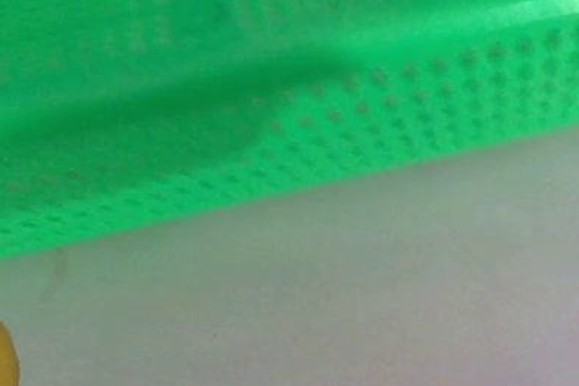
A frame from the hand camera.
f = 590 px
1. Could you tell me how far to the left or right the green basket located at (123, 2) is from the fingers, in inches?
left by 3.2 inches
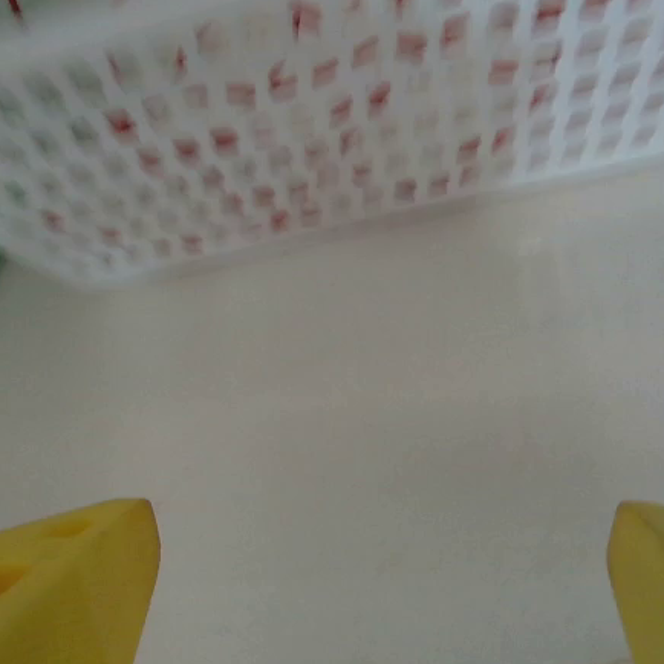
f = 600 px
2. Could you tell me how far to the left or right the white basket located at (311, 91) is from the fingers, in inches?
left by 0.7 inches
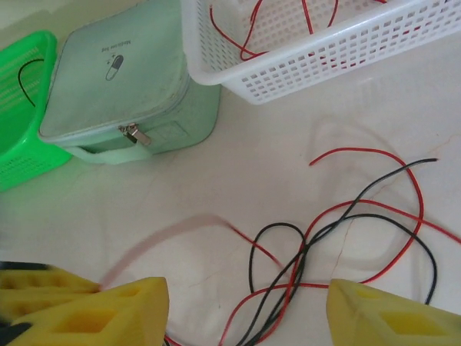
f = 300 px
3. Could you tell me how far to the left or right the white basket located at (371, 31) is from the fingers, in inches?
right by 4.5 inches
